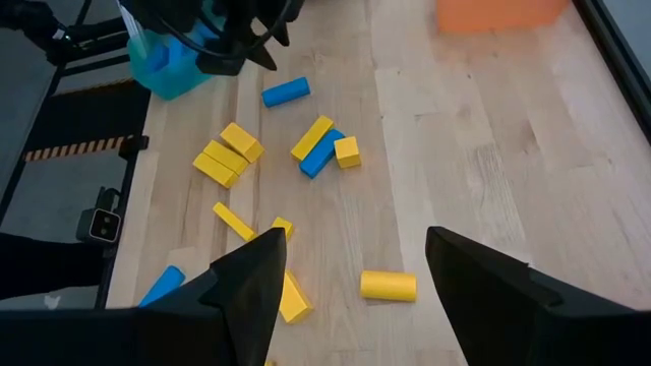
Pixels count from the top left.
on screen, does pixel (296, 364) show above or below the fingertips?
below
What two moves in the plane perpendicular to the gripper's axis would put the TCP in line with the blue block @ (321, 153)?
0.7 inches to the left, 2.6 inches down
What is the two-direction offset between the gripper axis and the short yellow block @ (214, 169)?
7.1 inches to the left, 3.8 inches down
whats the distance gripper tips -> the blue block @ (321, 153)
14.1 inches
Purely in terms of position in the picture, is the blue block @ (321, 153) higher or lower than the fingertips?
higher
